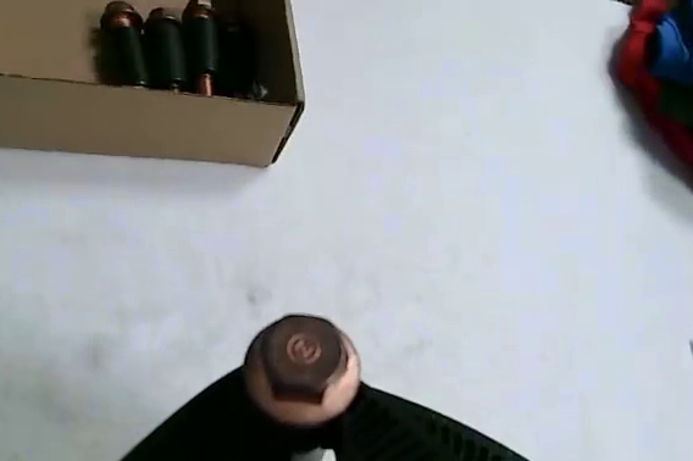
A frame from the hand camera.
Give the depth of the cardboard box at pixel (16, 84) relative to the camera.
around 21.8cm

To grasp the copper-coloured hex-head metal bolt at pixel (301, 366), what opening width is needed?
around 2.3cm

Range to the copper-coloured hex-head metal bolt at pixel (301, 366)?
around 11.1cm

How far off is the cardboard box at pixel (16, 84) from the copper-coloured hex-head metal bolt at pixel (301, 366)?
around 18.6cm

